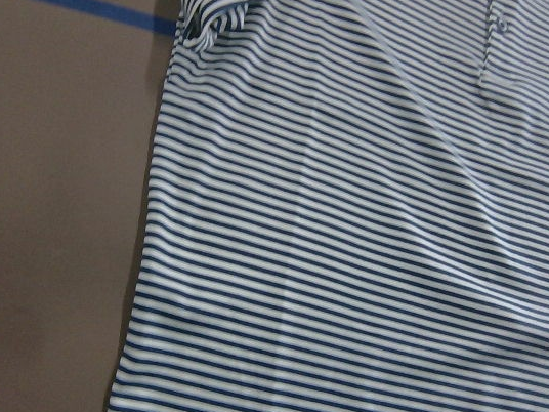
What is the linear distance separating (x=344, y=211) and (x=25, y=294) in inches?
7.02

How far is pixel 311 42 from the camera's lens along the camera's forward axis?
30.1 centimetres

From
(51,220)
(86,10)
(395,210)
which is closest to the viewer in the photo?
(51,220)

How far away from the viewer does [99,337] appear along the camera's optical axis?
232mm

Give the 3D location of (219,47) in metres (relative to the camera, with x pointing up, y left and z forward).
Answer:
(0.092, 0.032, 0.279)

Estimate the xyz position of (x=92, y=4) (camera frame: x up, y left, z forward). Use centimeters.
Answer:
(11.0, 9.9, 26.2)

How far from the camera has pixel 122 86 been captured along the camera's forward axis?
25.9 centimetres

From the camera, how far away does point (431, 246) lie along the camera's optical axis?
308 mm

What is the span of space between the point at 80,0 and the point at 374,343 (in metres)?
0.253

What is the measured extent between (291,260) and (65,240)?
0.120 m

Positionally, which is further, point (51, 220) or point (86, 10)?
point (86, 10)

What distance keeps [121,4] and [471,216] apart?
0.254m

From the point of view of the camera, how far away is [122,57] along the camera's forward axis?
0.859 ft

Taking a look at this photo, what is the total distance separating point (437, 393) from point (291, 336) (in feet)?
0.339

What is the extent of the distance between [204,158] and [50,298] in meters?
0.106

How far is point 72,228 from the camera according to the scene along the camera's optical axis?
237 millimetres

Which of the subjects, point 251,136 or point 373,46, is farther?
point 373,46

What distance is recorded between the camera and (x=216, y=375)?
0.803ft

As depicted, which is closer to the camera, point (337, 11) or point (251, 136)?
point (251, 136)

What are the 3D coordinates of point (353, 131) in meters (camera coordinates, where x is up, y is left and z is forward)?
(0.046, -0.049, 0.300)

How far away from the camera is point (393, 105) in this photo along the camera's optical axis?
31.3cm

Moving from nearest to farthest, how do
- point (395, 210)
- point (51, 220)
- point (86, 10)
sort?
point (51, 220) → point (86, 10) → point (395, 210)

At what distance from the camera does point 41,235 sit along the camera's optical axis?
231 mm
